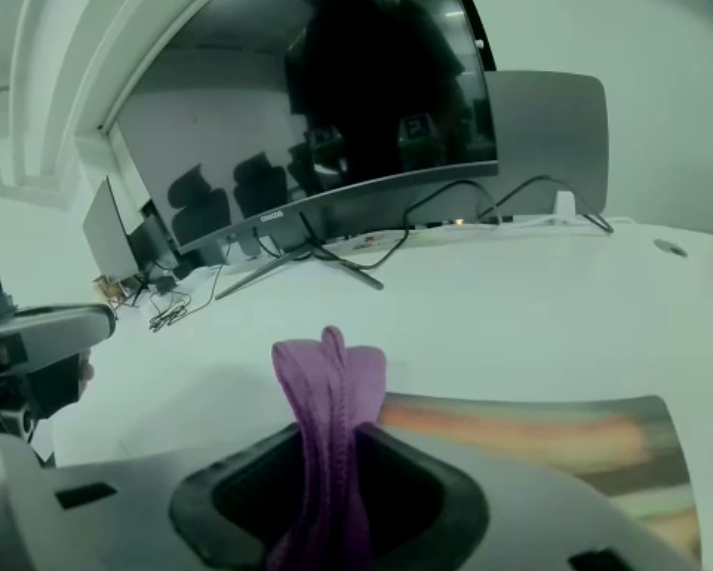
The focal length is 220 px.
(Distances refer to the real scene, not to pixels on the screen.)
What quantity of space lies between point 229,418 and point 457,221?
442 millimetres

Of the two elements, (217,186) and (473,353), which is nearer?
(473,353)

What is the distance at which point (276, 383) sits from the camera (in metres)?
0.176

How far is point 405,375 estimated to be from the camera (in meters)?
0.155

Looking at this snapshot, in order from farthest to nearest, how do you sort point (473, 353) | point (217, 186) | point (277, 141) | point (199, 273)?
1. point (199, 273)
2. point (217, 186)
3. point (277, 141)
4. point (473, 353)

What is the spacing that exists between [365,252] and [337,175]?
14.9 cm

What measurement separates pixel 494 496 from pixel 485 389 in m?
0.067

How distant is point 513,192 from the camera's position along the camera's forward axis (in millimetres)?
267

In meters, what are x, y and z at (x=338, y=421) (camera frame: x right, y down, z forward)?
(-0.007, 0.060, 0.088)

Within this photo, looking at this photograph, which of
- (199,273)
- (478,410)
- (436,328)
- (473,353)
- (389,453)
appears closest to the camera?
(389,453)

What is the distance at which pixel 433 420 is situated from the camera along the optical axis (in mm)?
116

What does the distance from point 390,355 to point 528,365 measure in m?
0.104

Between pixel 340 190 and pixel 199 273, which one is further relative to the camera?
pixel 199 273

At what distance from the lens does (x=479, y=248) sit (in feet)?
1.006

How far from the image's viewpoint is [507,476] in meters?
0.077

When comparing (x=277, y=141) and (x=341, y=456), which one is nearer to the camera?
(x=341, y=456)

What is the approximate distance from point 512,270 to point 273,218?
333 mm

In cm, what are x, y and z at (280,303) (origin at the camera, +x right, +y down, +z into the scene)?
(-10.7, 2.4, 30.5)

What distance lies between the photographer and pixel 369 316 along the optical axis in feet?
0.751

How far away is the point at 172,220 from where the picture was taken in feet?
1.276

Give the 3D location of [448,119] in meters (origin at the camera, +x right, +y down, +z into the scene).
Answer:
(0.098, -0.176, 0.205)

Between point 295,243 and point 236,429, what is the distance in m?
0.408

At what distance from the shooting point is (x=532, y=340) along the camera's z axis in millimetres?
150
